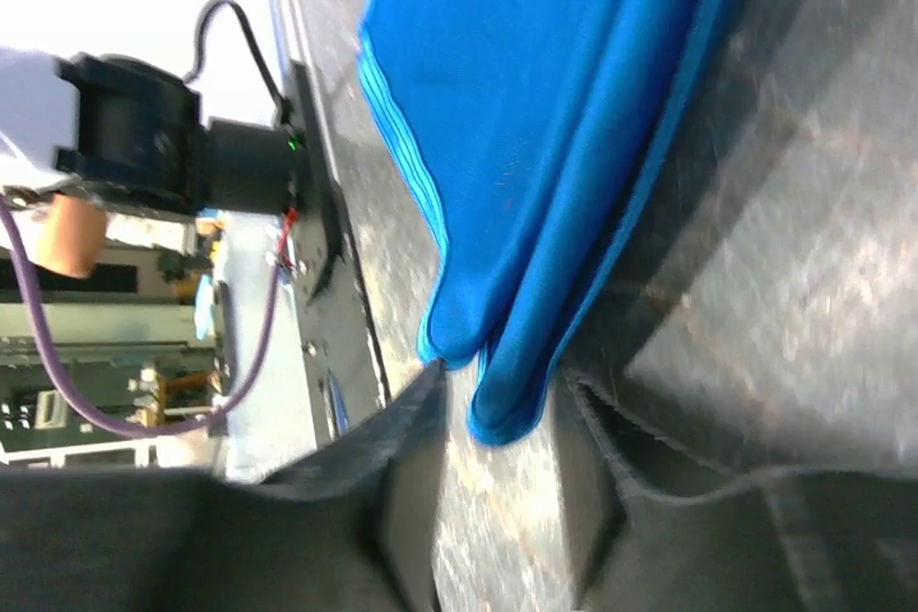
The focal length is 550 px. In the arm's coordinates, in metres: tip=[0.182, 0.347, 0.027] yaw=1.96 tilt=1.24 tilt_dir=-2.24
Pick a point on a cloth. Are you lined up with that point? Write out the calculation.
Cloth: pixel (525, 92)
Where the gripper would land if lowered straight down: (500, 369)
Error right in the picture ≈ -0.011 m (measured in the arm's xy plane; from this camera angle, the point appears right of the landing spot)
Error up in the picture ≈ 0.088 m
Picture right, in the arm's axes = (cos(yaw), sin(yaw)) = (cos(1.96), sin(1.96)) = (-0.379, 0.925)
Picture up, in the arm's axes = (-sin(yaw), cos(yaw)) = (-0.925, -0.379)
Move = error right * picture right + error up * picture up = -0.011 * (-0.379, 0.925) + 0.088 * (-0.925, -0.379) = (-0.077, -0.044) m
Target = tip + move = (0.182, 0.347) + (-0.077, -0.044) = (0.105, 0.303) m
Length of the move = sqrt((-0.077)^2 + (-0.044)^2) = 0.089 m
Lined up (within 0.02 m)? 0.089 >= 0.02, so no
